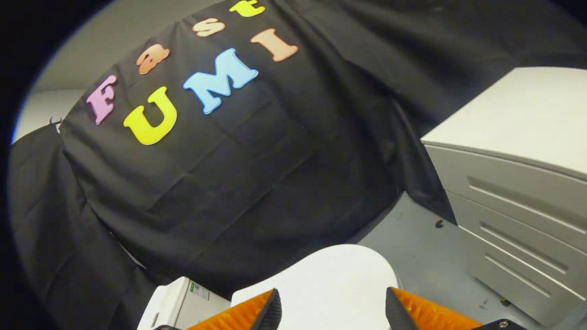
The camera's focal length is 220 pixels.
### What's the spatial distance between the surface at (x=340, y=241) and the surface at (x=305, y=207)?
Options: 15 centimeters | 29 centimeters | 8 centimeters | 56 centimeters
29 centimeters

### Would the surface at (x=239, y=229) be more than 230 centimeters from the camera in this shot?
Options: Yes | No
No

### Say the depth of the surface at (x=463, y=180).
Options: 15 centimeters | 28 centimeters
28 centimeters

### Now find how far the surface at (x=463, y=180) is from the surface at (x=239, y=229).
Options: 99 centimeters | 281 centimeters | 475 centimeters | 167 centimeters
99 centimeters

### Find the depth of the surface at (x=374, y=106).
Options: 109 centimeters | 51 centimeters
109 centimeters

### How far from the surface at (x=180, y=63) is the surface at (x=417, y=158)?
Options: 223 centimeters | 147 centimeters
147 centimeters

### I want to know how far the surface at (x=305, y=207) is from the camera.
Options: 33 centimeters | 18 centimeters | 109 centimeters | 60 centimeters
109 centimeters

